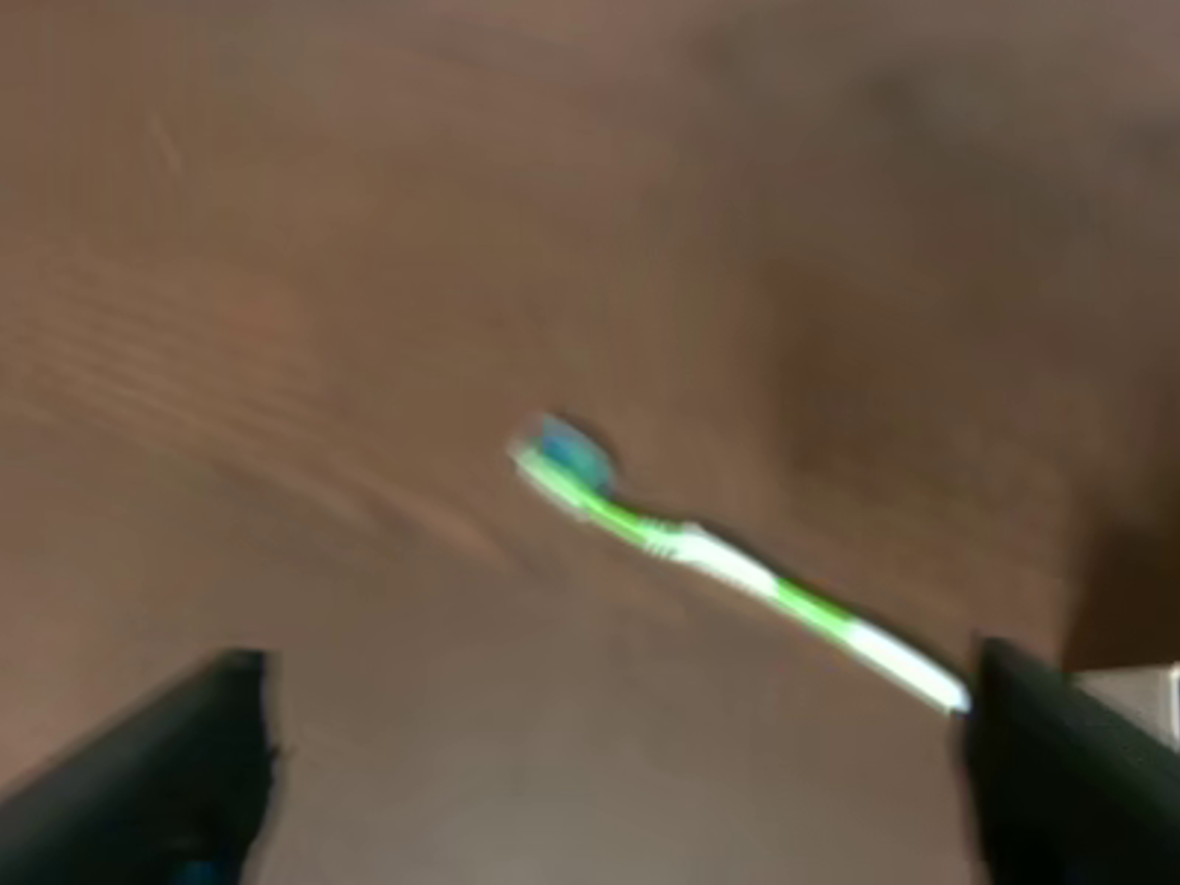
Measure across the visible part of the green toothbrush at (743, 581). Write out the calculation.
Physical size ~ 18.7 cm
Edges: (525, 440), (946, 713)
Size in the image = sqrt((946 - 525)**2 + (713 - 440)**2) = 502 px
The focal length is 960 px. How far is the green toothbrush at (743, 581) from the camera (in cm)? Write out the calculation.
Distance from the camera = focal length * physical size / size in the image = 960 * 18.7 / 502 = 35.8 cm
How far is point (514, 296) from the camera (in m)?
0.419
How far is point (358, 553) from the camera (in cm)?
38.5
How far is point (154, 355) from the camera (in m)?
0.429
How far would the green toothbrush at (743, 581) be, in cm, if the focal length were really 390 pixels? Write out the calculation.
Distance from the camera = focal length * physical size / size in the image = 390 * 18.7 / 502 = 14.5 cm
